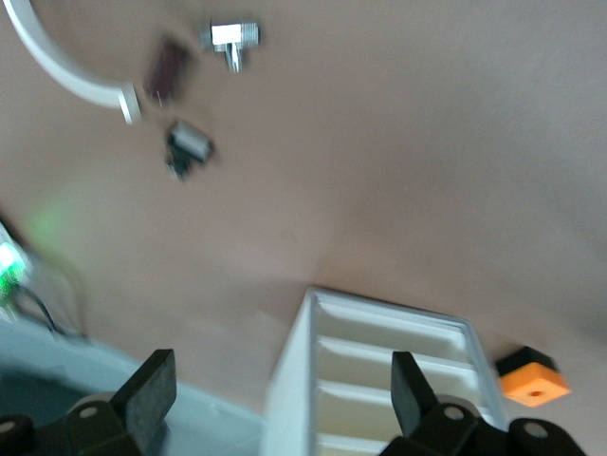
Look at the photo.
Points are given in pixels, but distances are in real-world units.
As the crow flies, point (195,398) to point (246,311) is 17.5 in.
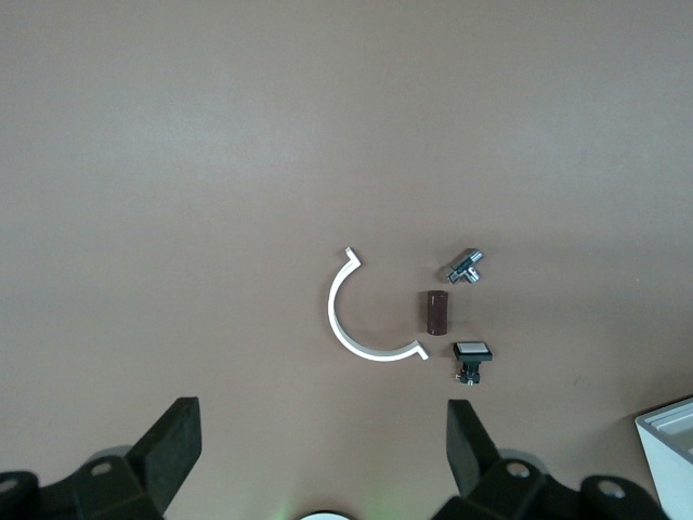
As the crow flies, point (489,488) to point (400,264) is 20.4 in.
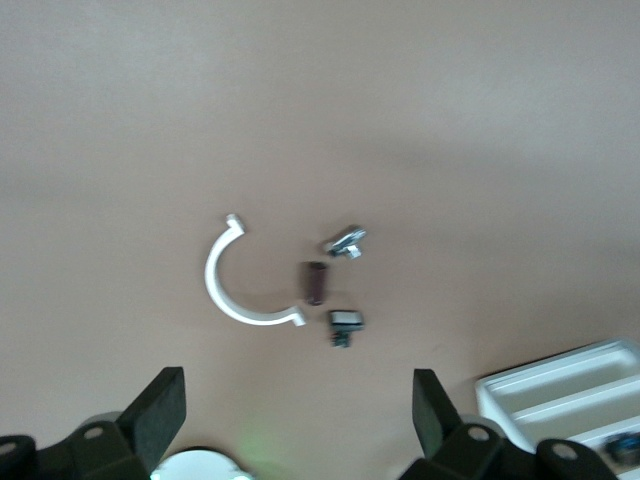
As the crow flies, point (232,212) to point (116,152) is 6.6 in.
